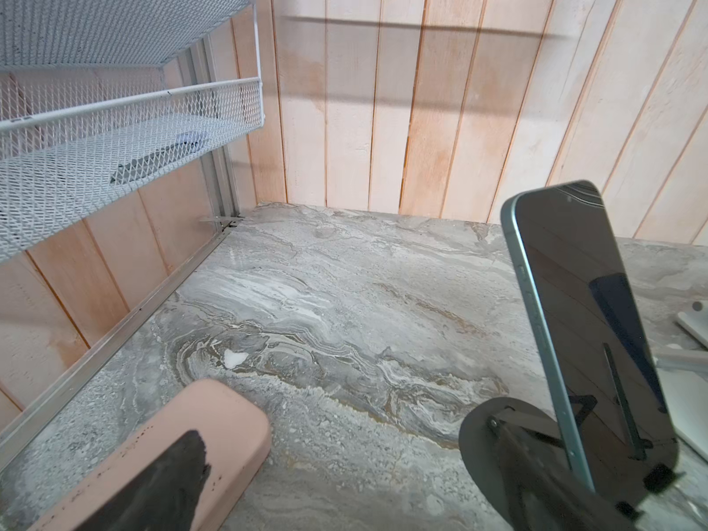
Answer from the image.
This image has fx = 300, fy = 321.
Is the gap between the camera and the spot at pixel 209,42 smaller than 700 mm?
Yes.
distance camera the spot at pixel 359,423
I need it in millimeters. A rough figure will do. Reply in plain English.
From where the picture was taken, the spot at pixel 359,423 is about 212 mm away.
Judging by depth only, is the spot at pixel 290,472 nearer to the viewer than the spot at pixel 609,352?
No.
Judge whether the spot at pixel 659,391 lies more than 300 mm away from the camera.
No.
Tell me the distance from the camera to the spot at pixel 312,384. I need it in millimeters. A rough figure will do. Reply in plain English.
The spot at pixel 312,384 lies at roughly 236 mm from the camera.
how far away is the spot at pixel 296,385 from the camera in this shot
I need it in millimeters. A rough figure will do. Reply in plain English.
Along the camera's viewing axis, the spot at pixel 296,385 is 235 mm out.
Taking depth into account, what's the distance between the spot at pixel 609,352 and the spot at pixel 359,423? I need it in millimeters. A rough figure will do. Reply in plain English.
The vector from the spot at pixel 609,352 to the spot at pixel 359,423 has a length of 154 mm.
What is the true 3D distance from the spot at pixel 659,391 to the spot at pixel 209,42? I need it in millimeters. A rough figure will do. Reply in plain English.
Straight-line distance, the spot at pixel 659,391 to the spot at pixel 209,42: 546 mm.
